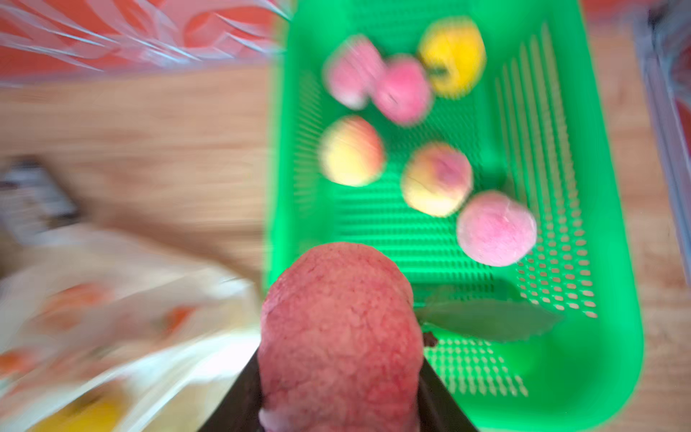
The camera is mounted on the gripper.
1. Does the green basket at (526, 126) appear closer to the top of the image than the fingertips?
yes
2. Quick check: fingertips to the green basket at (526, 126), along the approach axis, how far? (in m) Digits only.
0.19
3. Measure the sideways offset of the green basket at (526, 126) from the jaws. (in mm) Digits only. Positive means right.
+184
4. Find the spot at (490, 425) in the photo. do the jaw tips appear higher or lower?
higher
